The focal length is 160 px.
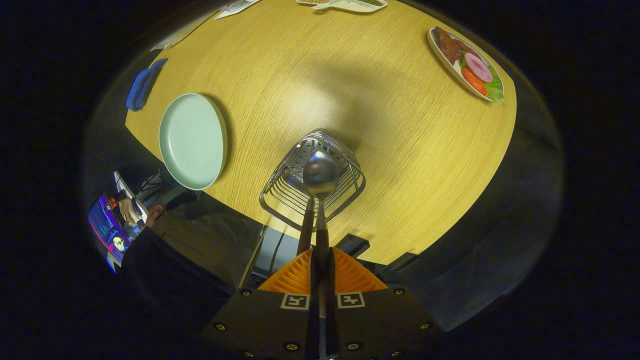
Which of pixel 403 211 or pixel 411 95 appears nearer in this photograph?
pixel 411 95

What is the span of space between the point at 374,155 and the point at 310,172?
0.361 ft

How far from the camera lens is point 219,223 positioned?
16.14 inches

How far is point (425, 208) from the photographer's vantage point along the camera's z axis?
261 millimetres

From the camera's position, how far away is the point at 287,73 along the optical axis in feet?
0.583

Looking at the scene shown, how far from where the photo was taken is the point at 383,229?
11.37 inches

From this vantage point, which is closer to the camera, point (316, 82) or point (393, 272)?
point (316, 82)

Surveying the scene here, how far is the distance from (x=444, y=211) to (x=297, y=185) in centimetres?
28.5

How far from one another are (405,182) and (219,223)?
493 mm

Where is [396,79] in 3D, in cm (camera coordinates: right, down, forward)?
(10.3, -17.6, 16.8)

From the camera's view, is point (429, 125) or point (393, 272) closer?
point (429, 125)

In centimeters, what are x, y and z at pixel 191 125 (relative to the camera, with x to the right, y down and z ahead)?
(-24.7, -13.1, 20.9)

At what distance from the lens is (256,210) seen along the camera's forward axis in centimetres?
29.8

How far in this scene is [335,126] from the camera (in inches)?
8.46

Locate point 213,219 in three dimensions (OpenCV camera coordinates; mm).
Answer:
(-338, 116, 409)

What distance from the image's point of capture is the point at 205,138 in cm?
22.6

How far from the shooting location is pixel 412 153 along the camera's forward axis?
0.220 meters

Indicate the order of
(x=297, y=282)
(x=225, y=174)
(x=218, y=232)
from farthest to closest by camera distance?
(x=218, y=232), (x=225, y=174), (x=297, y=282)

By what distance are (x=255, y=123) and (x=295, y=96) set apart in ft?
0.251

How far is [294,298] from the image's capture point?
0.064 metres

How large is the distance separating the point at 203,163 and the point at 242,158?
92 millimetres

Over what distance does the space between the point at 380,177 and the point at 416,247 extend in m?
0.223

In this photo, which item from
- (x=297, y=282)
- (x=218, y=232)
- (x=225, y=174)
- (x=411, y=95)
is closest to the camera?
(x=297, y=282)
